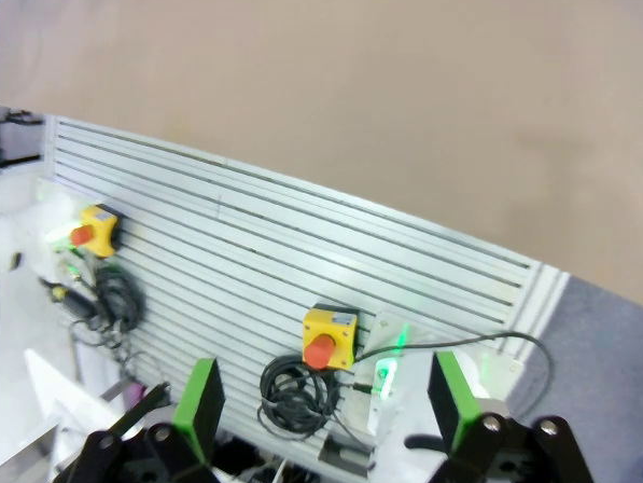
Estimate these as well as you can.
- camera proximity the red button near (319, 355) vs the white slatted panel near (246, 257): The red button.
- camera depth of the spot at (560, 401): 50.0 inches.
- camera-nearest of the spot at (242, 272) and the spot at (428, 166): The spot at (428, 166).
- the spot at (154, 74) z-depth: 17.0 inches.
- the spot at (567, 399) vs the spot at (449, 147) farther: The spot at (567, 399).
